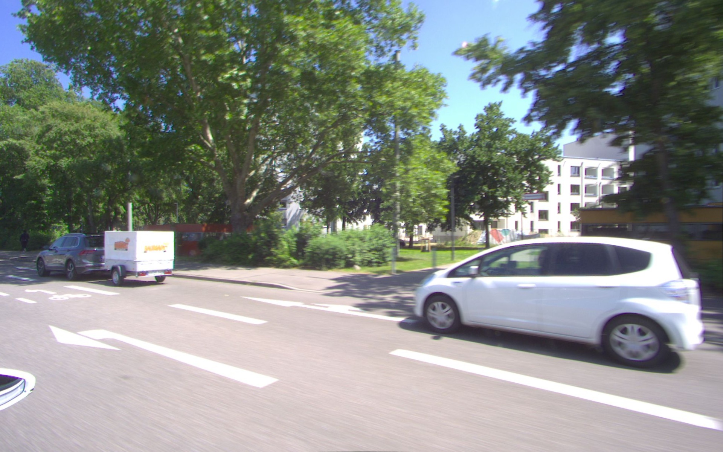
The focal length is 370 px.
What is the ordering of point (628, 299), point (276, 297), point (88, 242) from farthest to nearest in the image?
point (88, 242) → point (276, 297) → point (628, 299)

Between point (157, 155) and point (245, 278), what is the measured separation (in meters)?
12.9

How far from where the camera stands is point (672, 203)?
32.6ft

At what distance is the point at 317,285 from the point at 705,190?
10779mm

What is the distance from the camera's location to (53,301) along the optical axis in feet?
28.1

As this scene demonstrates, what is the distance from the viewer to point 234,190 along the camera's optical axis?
22.2 m

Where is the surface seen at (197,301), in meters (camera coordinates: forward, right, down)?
(8.75, -3.89, 1.57)

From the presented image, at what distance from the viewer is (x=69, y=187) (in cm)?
2866

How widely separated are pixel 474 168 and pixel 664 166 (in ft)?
83.1

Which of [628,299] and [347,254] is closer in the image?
[628,299]

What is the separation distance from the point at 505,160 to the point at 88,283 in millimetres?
30392

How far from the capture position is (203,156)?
20657 millimetres

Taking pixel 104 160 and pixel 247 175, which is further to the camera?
pixel 104 160

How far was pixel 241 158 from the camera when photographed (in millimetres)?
21761

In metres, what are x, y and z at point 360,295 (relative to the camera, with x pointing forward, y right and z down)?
(9.82, -0.04, 1.59)

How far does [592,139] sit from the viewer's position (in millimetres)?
11617

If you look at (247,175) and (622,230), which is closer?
(622,230)

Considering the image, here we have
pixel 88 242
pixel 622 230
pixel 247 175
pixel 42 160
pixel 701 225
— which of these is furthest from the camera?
pixel 42 160

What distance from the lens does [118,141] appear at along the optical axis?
26026mm

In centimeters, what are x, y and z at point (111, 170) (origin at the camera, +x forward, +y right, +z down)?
(2536, -1721, -408)

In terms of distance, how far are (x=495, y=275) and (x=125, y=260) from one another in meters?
11.3

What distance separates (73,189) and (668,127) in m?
36.3

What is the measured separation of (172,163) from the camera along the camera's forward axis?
776 inches
